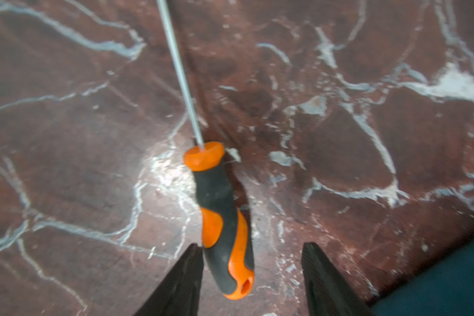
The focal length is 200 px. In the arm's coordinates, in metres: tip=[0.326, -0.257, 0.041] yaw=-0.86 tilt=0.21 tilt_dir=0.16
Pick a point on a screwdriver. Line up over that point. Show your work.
Screwdriver: at (226, 241)
Where the gripper would land: (251, 242)
Gap right in the picture ~ -0.012 m
Gap up in the picture ~ 0.004 m
Picture right, in the arm's axes = (cos(yaw), sin(yaw)) = (cos(-0.86), sin(-0.86)) = (0.652, -0.758)
Picture up, in the arm's axes = (-sin(yaw), cos(yaw)) = (0.758, 0.652)
Move = gap right * picture right + gap up * picture up = -0.012 * (0.652, -0.758) + 0.004 * (0.758, 0.652) = (-0.005, 0.012) m
Goal = tip + move = (0.326, -0.257) + (-0.005, 0.012) = (0.321, -0.245) m
Length of the move = sqrt((-0.005)**2 + 0.012**2) = 0.013 m
Already lined up (within 0.02 m)? 0.013 < 0.02, so yes
